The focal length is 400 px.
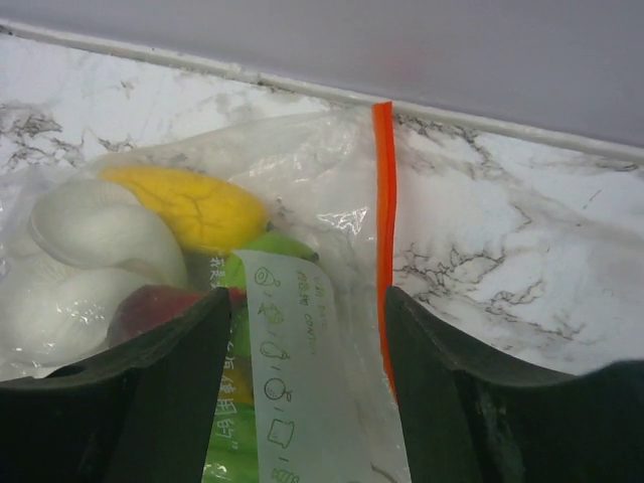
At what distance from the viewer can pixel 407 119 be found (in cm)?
26.3

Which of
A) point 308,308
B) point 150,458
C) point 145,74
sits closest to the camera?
point 150,458

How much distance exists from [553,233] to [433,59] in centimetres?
12.4

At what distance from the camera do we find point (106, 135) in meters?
0.315

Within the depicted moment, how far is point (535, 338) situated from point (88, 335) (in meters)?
0.237

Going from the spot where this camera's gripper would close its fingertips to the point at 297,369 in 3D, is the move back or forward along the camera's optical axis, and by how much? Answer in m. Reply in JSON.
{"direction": "forward", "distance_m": 0.027}

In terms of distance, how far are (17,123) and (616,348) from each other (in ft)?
1.550

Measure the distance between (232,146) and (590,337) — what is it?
25.8 cm

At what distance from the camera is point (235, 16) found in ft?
0.819

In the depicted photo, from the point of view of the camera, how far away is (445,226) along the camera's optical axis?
0.246 metres

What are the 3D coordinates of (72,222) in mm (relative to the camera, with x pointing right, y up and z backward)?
(-130, 11, -202)

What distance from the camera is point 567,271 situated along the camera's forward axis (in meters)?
0.227

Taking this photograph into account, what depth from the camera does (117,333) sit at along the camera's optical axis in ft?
0.598

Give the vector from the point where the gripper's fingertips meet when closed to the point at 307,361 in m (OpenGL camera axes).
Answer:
(-0.002, -0.035, -0.033)

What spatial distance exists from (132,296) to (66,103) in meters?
0.239

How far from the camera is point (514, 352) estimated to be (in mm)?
225

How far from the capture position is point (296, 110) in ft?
0.926

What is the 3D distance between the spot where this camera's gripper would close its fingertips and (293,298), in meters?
0.046

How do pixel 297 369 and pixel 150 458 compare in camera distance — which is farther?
pixel 297 369

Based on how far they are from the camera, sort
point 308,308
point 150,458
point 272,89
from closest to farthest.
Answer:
point 150,458 → point 308,308 → point 272,89

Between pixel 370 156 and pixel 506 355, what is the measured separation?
198mm

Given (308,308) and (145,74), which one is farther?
(145,74)

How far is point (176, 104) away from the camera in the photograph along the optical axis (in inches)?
12.03

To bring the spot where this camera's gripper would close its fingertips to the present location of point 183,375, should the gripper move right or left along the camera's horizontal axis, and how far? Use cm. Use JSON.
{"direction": "left", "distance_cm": 2.8}

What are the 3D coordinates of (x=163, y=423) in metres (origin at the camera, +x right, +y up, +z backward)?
(-0.034, -0.038, -0.084)

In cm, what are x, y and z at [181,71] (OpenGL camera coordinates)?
(-11.3, 13.6, -30.9)
